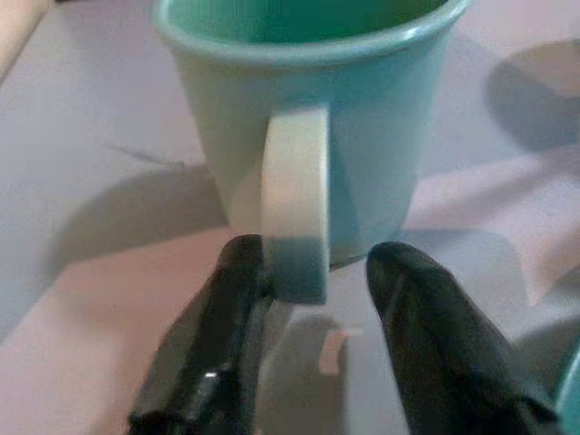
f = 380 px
Which of the point at <17, 86> and the point at <320, 138> is at the greater distance from the camera?
Given the point at <17, 86> and the point at <320, 138>, the farther one from the lens is the point at <17, 86>.
Which of the point at <519, 117> and the point at <440, 195> is at the greater distance from the camera?
Given the point at <519, 117> and the point at <440, 195>, the farther one from the lens is the point at <519, 117>.
Which of the point at <445, 145> and the point at <529, 62> is at the greater distance from the camera?
Given the point at <445, 145> and the point at <529, 62>, the farther one from the lens is the point at <529, 62>.
Work out how far the point at <445, 145> is from the point at <320, 138>. (Unit: inches) Roughly is fine.
The vector from the point at <445, 145> to the point at <320, 138> has a length of 4 inches.
Check: the point at <38, 207> nearer than 10 inches to camera? (Y/N)
Y
